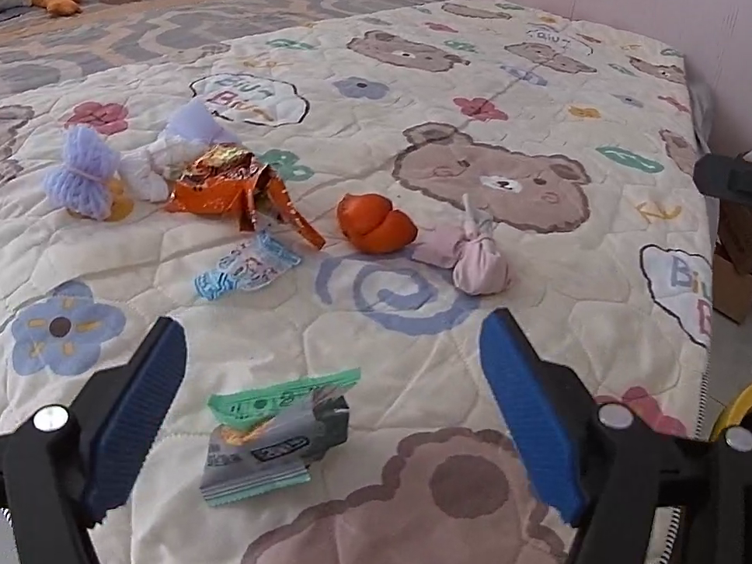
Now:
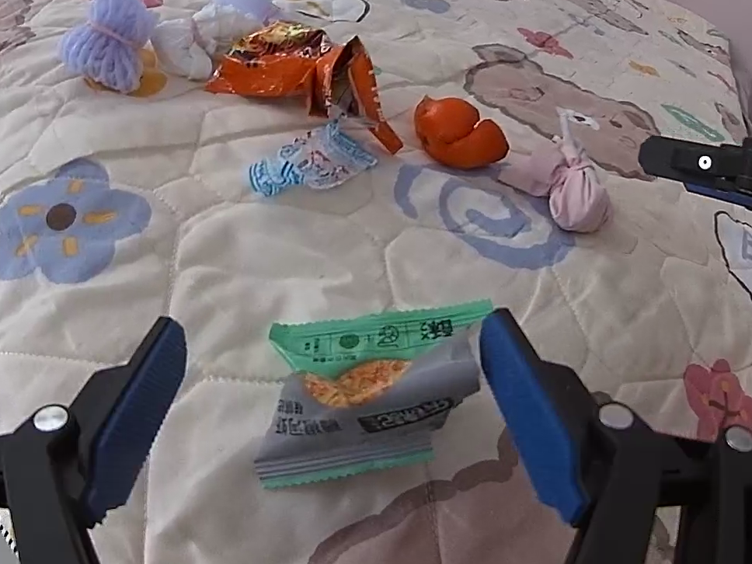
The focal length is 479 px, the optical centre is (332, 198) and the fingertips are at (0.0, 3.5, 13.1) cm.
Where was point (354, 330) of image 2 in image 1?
[264, 396]
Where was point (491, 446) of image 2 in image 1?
[376, 474]
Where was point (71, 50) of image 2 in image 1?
[53, 188]
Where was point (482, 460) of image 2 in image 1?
[369, 485]
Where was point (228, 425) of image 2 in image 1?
[184, 465]
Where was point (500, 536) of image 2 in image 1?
[386, 541]
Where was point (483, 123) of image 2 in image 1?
[393, 213]
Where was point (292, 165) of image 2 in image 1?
[227, 275]
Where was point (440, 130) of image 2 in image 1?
[356, 224]
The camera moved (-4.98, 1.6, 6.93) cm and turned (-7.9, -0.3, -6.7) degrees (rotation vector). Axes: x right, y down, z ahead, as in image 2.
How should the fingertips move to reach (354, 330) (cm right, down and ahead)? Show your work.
In image 1: (264, 396)
Lens distortion: too large to triangulate
Depth by eye ~ 13.5 cm
Right of the camera = (x - centre x) * depth / focal length = (354 - 332) * 13.5 / 479 = 0.6 cm
Down from the camera = (y - centre y) * depth / focal length = (330 - 198) * 13.5 / 479 = 3.7 cm
From the fingertips = (right, down, depth) - fingertips = (0.6, 3.7, 13.5) - (0.0, 3.5, 13.1) = (0.6, 0.2, 0.4) cm
Would the fingertips close on that exact spot? yes
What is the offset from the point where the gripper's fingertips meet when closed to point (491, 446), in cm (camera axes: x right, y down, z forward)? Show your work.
In image 1: (376, 474)
Lens distortion: too large to triangulate
Depth by eye ~ 15.2 cm
Right of the camera ~ 5.8 cm
Down from the camera ~ 9.1 cm
From the fingertips = (right, down, depth) - fingertips = (5.8, 9.1, 15.2) - (0.0, 3.5, 13.1) = (5.8, 5.6, 2.1) cm
Would the fingertips close on that exact spot? no
